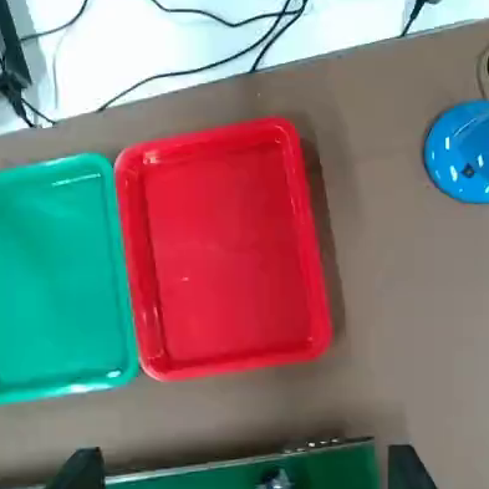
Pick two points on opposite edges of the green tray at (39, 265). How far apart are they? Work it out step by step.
Real span ≈ 32.9 cm
Edges: (24, 167), (54, 395)
Span in pixels = √((54 - 24)² + (395 - 167)²) = 230 px
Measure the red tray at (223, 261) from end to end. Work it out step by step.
Real span ≈ 32.6 cm
Edges: (202, 132), (240, 368)
Span in pixels = √((240 - 202)² + (368 - 132)²) = 239 px
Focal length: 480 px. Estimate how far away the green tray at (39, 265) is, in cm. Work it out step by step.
Depth = focal length × real span / span in pixels = 480 × 32.9 / 230 = 68.7 cm
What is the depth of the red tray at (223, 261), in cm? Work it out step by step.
Depth = focal length × real span / span in pixels = 480 × 32.6 / 239 = 65.5 cm
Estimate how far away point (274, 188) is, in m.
0.676
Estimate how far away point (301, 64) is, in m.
0.685
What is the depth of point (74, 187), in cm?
71.1
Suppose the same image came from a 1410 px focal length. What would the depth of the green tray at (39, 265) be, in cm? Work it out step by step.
Depth = focal length × real span / span in pixels = 1410 × 32.9 / 230 = 201.7 cm
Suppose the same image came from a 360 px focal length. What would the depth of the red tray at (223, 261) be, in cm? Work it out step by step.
Depth = focal length × real span / span in pixels = 360 × 32.6 / 239 = 49.1 cm
